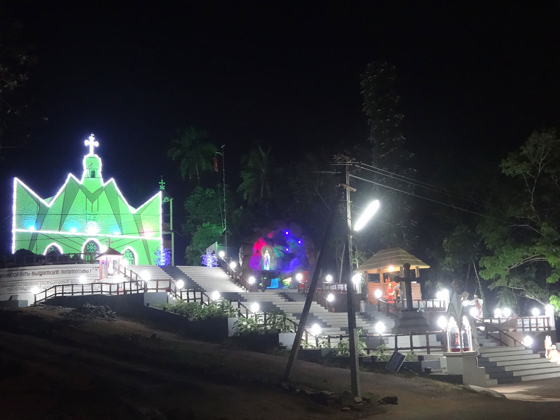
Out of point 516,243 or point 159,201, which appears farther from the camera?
point 159,201

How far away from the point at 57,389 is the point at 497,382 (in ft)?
47.6

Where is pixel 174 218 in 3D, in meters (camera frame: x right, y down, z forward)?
(-10.92, 0.89, 61.72)

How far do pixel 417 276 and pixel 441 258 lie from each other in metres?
11.7

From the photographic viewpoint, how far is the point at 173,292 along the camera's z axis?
27.7 metres

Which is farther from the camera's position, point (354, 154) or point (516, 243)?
point (354, 154)

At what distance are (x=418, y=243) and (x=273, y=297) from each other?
15.0 m

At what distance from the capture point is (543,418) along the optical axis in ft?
41.5

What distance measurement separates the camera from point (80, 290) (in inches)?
1251

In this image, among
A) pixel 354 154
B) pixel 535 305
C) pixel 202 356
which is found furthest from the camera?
pixel 354 154

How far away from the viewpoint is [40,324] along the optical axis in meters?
21.9

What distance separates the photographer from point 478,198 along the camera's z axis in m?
37.9

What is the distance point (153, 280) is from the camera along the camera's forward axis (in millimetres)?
28625

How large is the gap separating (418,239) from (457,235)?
22.1ft

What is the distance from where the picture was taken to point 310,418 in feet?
42.9

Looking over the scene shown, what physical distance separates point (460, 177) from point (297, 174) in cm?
1457

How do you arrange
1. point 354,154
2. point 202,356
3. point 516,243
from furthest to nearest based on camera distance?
point 354,154, point 516,243, point 202,356

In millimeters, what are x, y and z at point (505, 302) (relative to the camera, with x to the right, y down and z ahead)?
(13789, 5644, 36625)

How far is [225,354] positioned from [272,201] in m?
32.9

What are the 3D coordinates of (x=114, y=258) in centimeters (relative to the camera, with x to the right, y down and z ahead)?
(-973, 283, 3516)

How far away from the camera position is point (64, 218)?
133 ft

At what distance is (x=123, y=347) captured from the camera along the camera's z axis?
19.3 metres

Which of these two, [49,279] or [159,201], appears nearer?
[49,279]
